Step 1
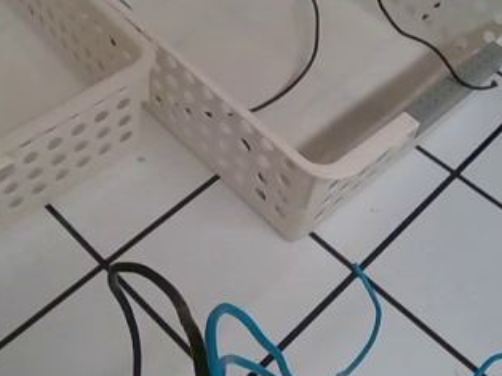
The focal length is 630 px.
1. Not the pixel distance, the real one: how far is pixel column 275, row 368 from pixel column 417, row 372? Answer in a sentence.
Pixel column 417, row 372 lies at a distance from pixel column 275, row 368 of about 2.9 inches.
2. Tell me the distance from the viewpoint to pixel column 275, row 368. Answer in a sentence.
By my estimate, pixel column 275, row 368 is 12.7 inches from the camera.
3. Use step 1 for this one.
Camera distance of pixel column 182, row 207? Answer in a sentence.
The depth of pixel column 182, row 207 is 14.7 inches.
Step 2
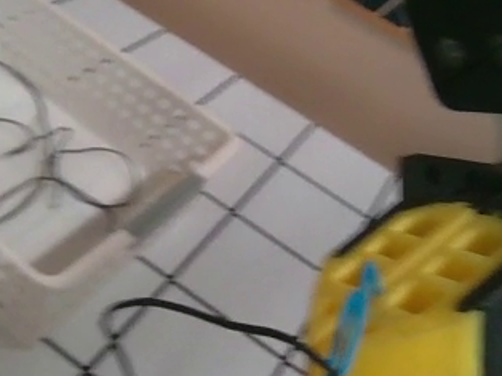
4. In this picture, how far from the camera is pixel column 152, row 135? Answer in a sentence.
Pixel column 152, row 135 lies at roughly 20.2 inches from the camera.
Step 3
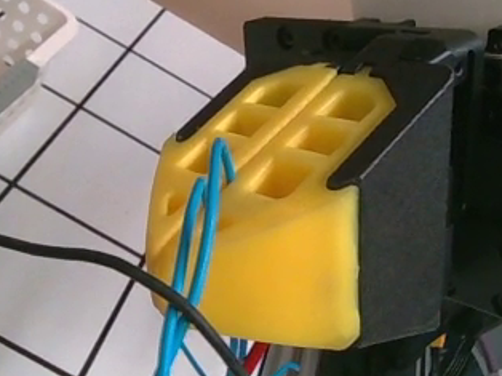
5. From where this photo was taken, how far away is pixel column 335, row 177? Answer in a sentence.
Pixel column 335, row 177 has a depth from the camera of 4.6 inches.
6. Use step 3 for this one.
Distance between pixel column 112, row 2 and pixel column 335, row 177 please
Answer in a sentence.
The actual distance between pixel column 112, row 2 and pixel column 335, row 177 is close to 20.8 inches.
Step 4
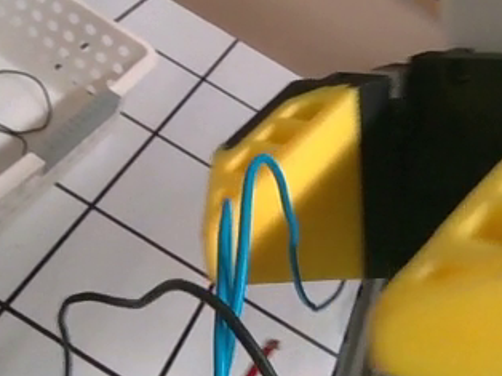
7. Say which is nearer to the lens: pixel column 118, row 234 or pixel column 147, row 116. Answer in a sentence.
Between pixel column 147, row 116 and pixel column 118, row 234, the nearer to the camera turns out to be pixel column 118, row 234.
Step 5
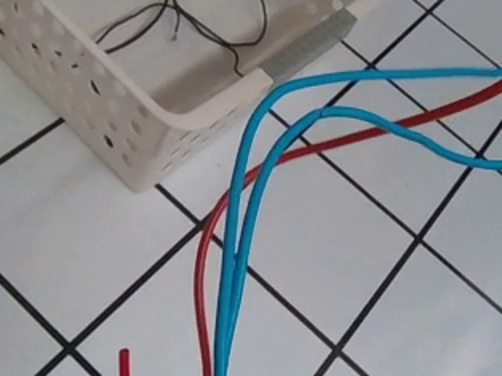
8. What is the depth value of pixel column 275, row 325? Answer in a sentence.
The camera sees pixel column 275, row 325 at a depth of 13.3 inches.
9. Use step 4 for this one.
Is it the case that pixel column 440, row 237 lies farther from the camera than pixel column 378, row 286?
no
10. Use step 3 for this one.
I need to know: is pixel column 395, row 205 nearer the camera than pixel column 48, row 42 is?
yes
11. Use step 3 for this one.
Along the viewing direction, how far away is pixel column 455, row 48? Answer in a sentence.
The z-distance from the camera to pixel column 455, row 48 is 5.5 inches.
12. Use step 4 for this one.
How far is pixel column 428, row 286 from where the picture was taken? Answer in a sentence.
Pixel column 428, row 286 sits 4.3 inches from the camera.
